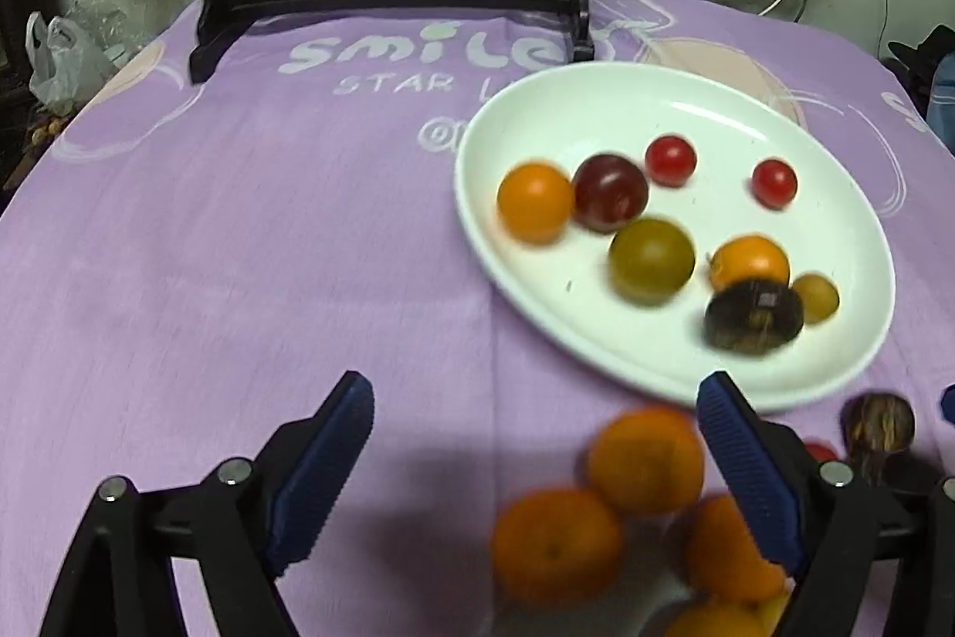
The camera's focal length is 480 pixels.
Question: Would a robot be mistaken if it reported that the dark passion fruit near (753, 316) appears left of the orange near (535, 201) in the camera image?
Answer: Yes.

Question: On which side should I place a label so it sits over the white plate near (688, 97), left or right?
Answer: Right.

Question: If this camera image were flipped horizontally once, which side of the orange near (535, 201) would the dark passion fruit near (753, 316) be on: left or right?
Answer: Left.

